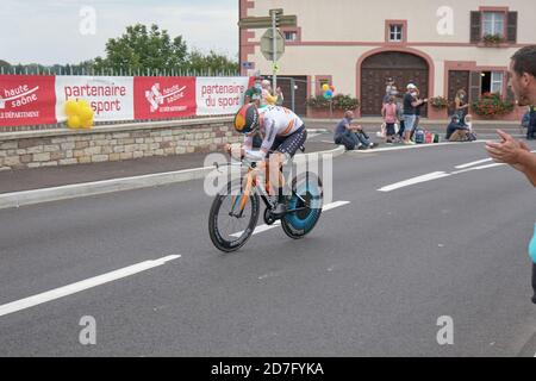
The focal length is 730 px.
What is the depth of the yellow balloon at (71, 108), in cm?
1431.2
